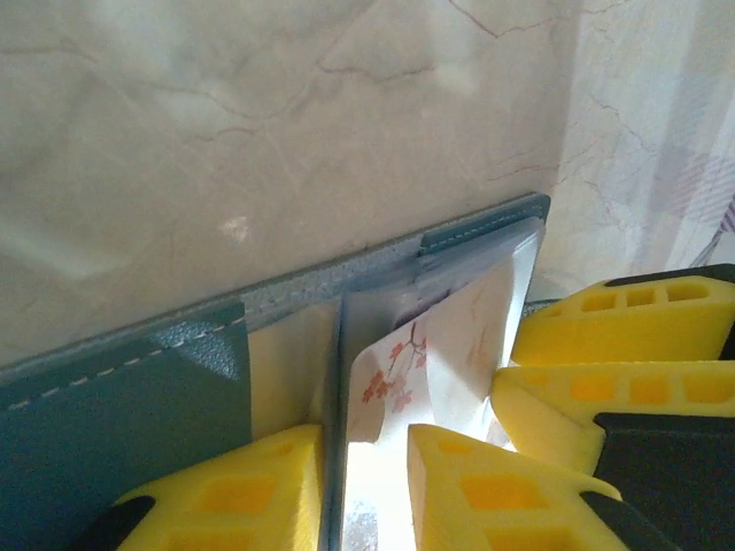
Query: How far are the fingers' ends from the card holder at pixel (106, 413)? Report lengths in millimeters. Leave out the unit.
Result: 51
